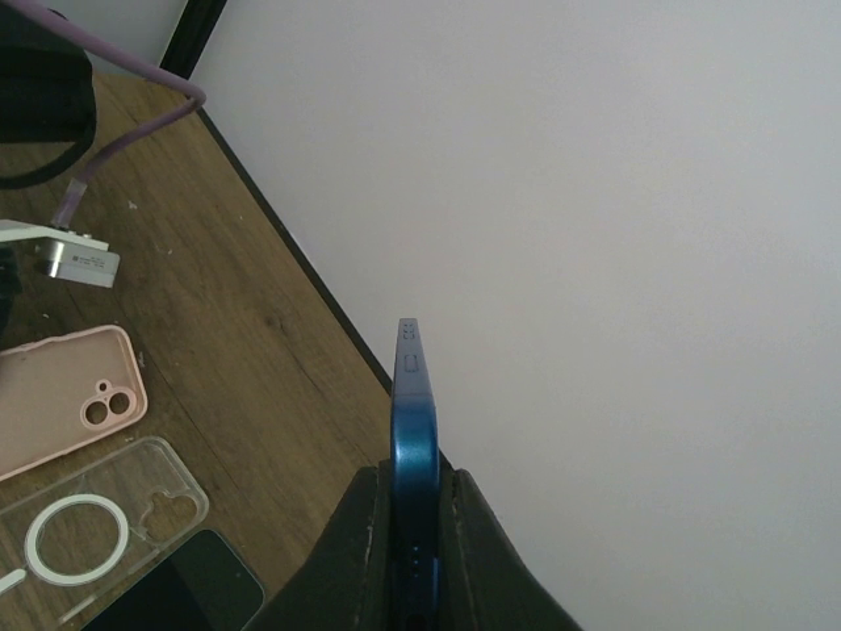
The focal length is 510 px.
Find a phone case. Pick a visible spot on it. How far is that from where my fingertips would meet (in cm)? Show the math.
Where the fingertips would meet: pixel (426, 500), depth ≈ 9.5 cm
Phone case: pixel (71, 388), depth ≈ 36.2 cm
Forward = object depth - fingertip depth = 36.2 - 9.5 = 26.7 cm
Right of the fingertips ≈ -24.9 cm
Down from the fingertips ≈ 1.8 cm
Total distance = √(forward² + right² + down²) = √(26.7² + (-24.9)² + 1.8²) = 36.6 cm
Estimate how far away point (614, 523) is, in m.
0.53
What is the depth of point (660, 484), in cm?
49.2
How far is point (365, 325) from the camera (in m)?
0.65
